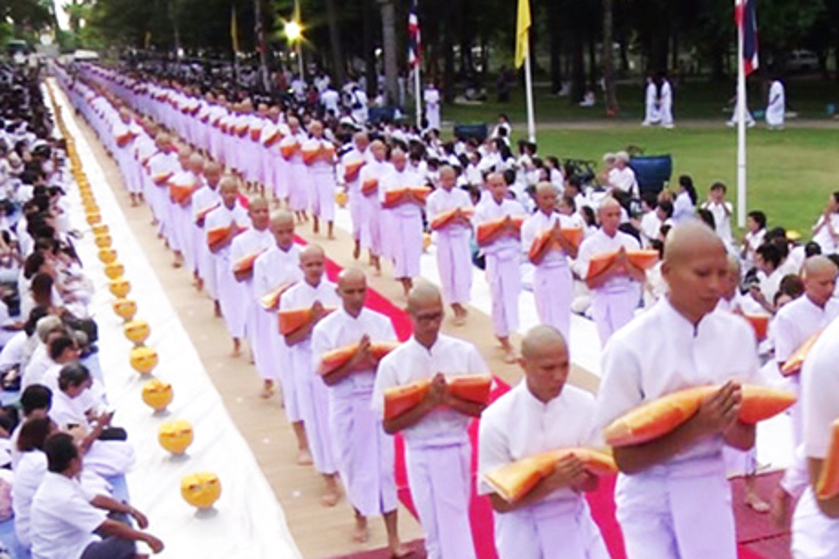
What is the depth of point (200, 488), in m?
7.693
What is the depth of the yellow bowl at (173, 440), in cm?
876.6
